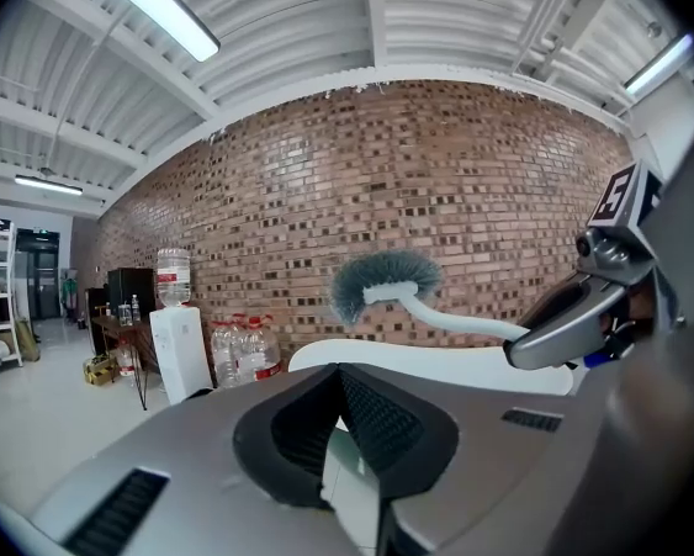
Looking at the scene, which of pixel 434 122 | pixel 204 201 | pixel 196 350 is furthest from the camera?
pixel 204 201

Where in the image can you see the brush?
(385, 282)

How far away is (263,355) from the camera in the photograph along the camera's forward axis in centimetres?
96.9

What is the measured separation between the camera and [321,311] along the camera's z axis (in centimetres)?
117.2

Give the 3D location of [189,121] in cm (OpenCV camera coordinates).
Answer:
(-181.1, -182.0, 131.6)

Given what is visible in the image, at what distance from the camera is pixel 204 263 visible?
1.301 meters

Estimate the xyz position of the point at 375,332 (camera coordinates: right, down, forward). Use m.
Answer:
(0.176, 0.334, 1.128)

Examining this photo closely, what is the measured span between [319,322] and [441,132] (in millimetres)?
1521

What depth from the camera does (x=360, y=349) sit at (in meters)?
1.074

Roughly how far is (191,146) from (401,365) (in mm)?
2693

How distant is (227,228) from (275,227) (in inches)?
17.37

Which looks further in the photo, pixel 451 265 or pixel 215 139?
pixel 215 139

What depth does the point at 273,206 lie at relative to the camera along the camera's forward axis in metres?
1.187

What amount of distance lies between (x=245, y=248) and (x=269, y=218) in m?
0.281

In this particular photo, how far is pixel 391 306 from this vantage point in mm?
1107

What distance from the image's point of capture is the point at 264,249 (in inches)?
47.66

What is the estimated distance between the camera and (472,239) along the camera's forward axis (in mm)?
1018

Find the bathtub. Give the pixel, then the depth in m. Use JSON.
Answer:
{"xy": [427, 359], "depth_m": 1.011}
